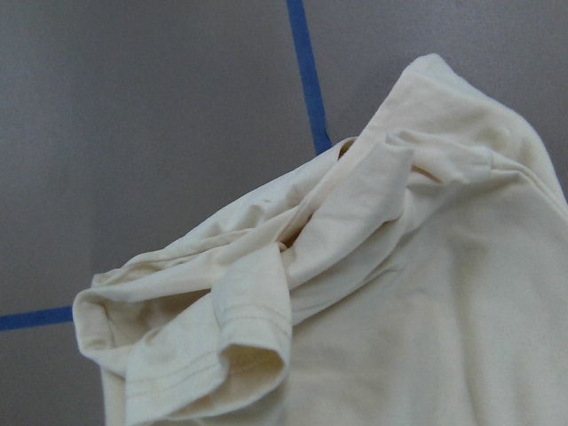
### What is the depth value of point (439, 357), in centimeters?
20.0 cm.

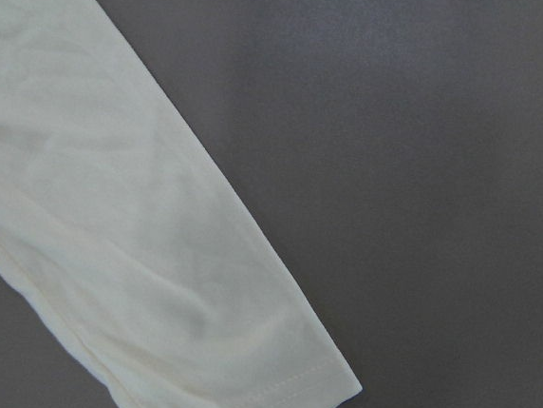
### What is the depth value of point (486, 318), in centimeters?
20.5 cm.

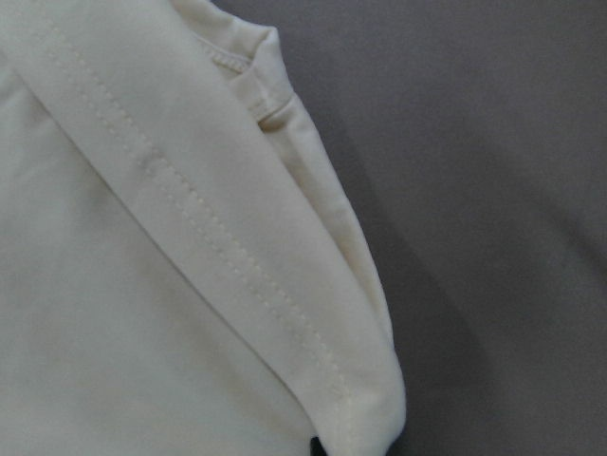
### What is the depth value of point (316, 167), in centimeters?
14.1 cm.

